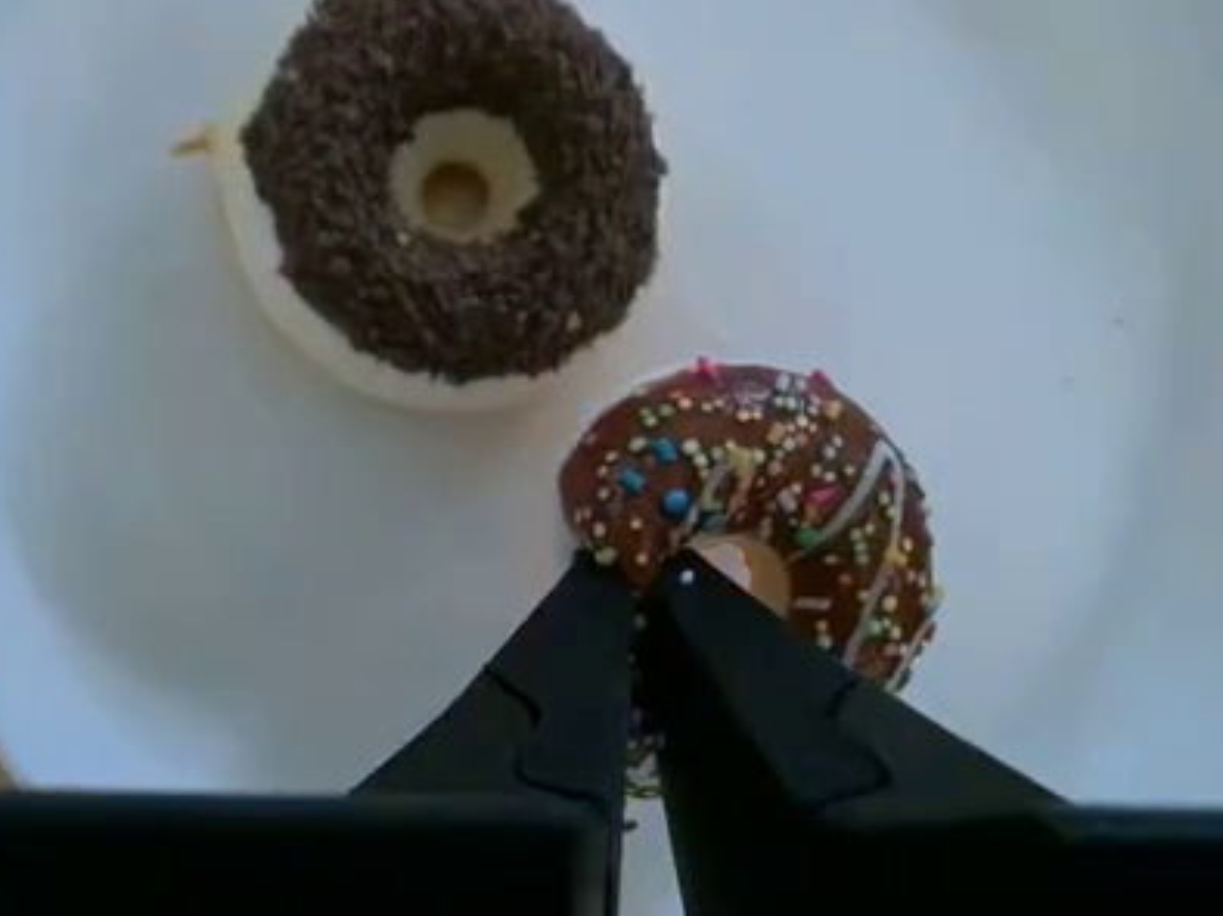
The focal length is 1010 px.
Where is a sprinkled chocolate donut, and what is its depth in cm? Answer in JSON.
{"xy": [436, 163], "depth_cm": 10.7}
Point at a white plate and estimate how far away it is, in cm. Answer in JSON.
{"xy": [1038, 69], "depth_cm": 14.7}
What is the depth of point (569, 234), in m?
0.107
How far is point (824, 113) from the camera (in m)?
0.140
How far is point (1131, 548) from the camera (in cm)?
14.4
